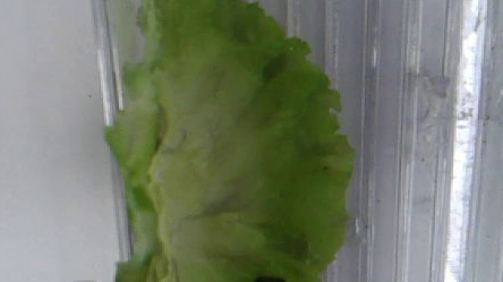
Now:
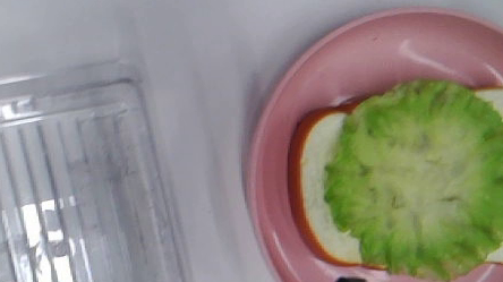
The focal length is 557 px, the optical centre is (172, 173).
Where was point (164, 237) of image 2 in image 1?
out of view
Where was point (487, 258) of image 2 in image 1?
out of view
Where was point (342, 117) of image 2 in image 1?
out of view
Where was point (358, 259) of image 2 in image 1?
out of view
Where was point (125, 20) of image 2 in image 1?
out of view
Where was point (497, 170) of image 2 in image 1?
out of view
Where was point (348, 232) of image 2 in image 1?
out of view
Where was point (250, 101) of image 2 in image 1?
out of view
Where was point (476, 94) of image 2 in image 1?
out of view
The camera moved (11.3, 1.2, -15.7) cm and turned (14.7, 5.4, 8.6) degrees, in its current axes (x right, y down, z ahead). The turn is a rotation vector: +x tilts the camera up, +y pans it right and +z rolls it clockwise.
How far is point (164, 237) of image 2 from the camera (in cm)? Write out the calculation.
In image 1: out of view, so can't triangulate
Depth ≈ 33.7 cm
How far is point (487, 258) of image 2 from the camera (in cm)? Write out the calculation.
In image 1: out of view, so can't triangulate
Depth ≈ 33.4 cm
